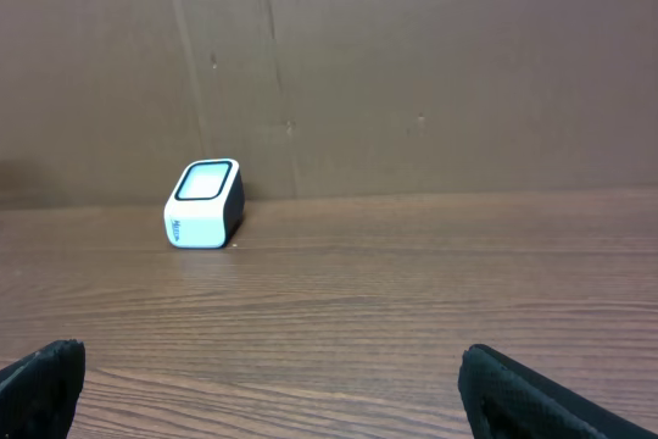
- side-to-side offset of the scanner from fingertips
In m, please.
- 0.097 meters left.
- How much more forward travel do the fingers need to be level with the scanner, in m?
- 0.417 meters.
